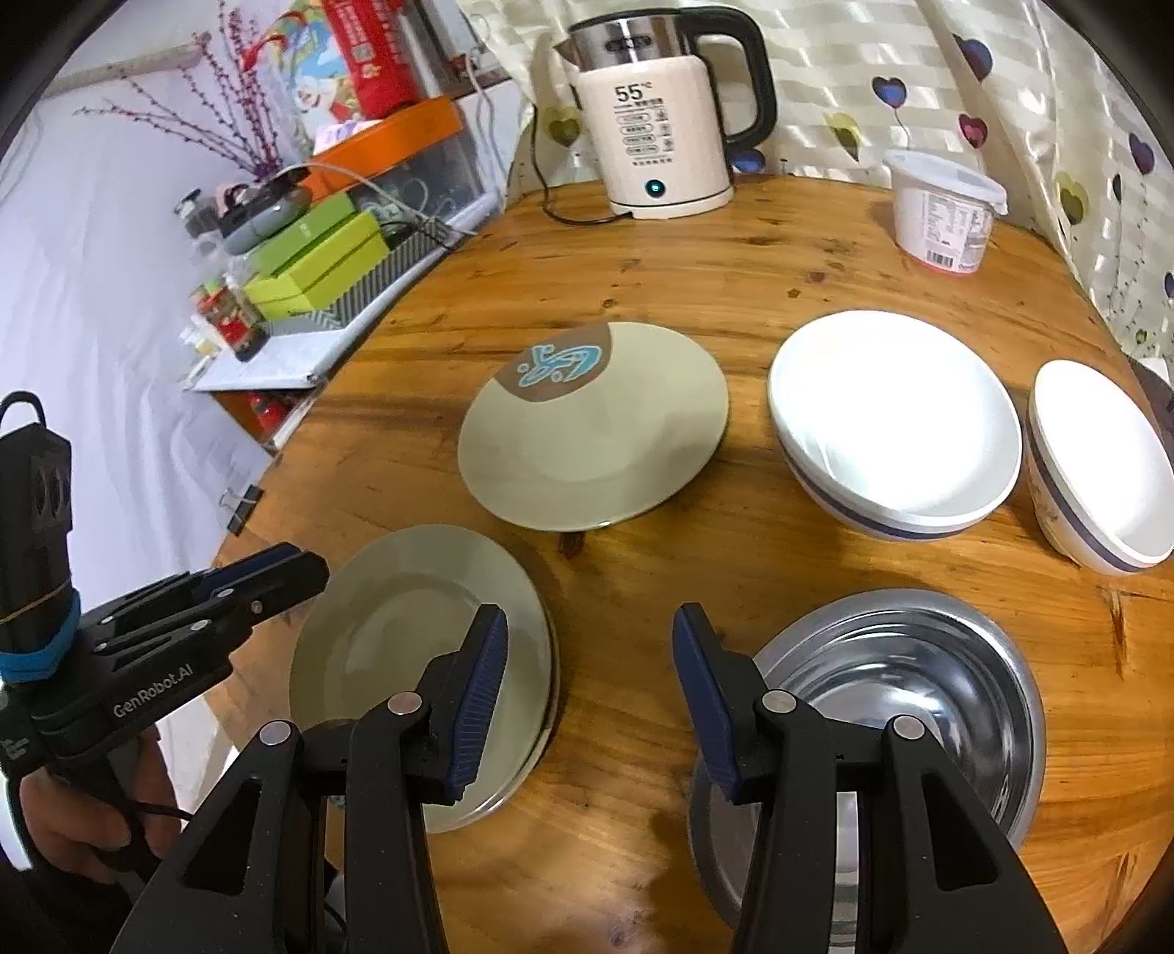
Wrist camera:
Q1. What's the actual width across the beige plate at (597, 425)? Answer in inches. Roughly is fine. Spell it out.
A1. six inches

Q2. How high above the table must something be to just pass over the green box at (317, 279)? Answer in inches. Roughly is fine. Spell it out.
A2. three inches

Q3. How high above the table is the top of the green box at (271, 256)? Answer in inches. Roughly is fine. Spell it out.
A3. six inches

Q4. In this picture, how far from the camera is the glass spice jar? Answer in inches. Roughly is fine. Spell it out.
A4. twenty-two inches

